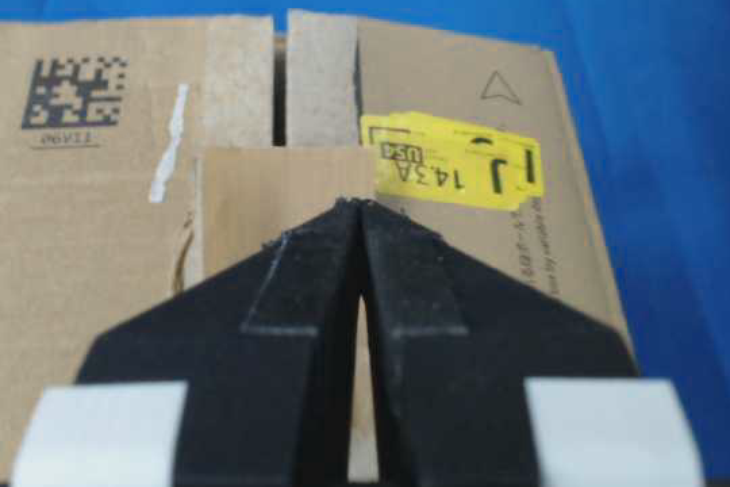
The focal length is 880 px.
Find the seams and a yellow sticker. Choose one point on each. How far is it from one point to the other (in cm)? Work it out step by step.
Seams: pixel (281, 80), depth ~ 29.5 cm
Yellow sticker: pixel (453, 165), depth ~ 28.7 cm
Difference across the image ~ 6.4 cm
Depth difference = 29.5 - 28.7 = 0.8 cm
Straight-line distance = sqrt(difference across the image**2 + depth difference**2) = sqrt(6.4**2 + 0.8**2) = 6.4 cm
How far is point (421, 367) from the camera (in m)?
0.088
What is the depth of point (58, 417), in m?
0.081
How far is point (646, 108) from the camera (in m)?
0.471
